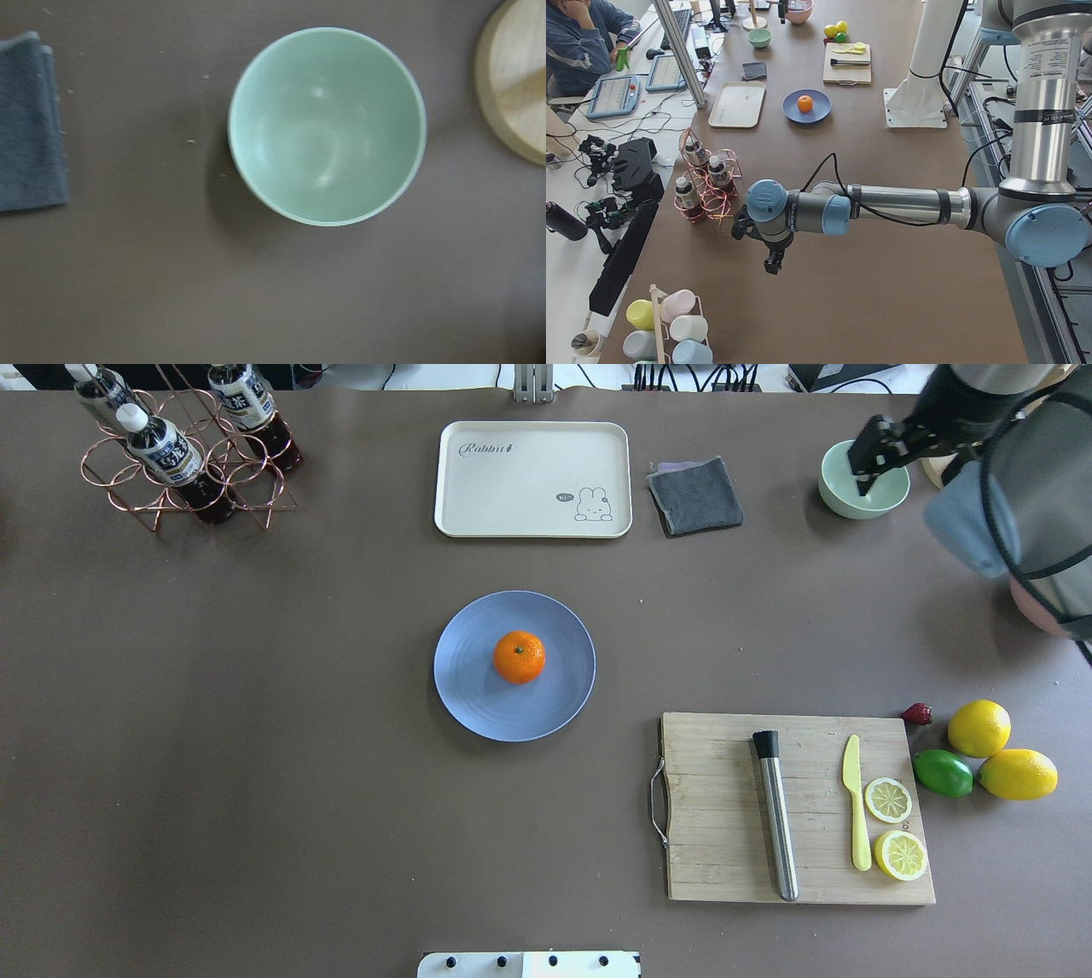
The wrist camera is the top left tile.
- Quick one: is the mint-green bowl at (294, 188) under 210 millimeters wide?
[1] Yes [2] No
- 1
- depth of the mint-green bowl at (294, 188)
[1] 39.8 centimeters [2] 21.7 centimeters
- 1
